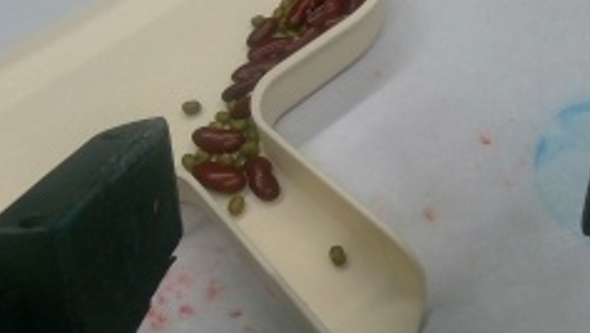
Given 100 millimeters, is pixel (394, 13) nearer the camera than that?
No.
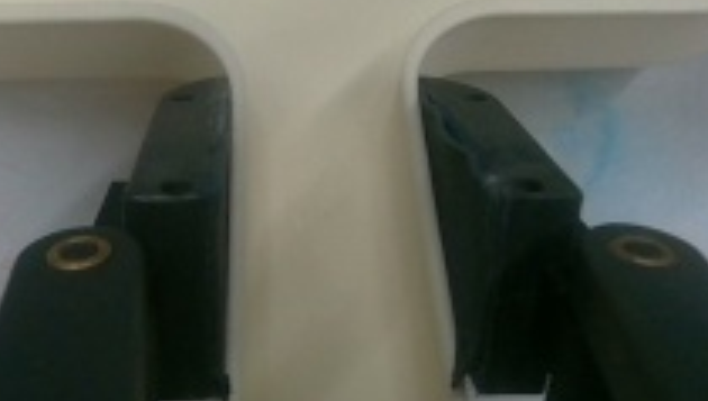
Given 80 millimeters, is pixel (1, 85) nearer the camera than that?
No.
